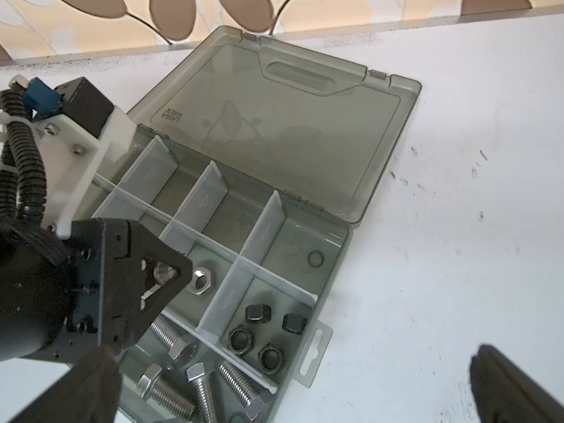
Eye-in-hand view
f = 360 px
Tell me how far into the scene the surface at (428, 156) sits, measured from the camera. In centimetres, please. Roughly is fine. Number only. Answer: 38
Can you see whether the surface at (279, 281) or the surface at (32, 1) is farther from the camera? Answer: surface at (32, 1)
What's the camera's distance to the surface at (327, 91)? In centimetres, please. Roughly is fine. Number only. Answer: 43
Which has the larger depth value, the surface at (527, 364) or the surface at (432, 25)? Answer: surface at (432, 25)
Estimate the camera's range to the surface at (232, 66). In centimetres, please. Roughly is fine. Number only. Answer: 47
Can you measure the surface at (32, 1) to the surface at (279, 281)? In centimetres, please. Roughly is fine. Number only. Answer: 52
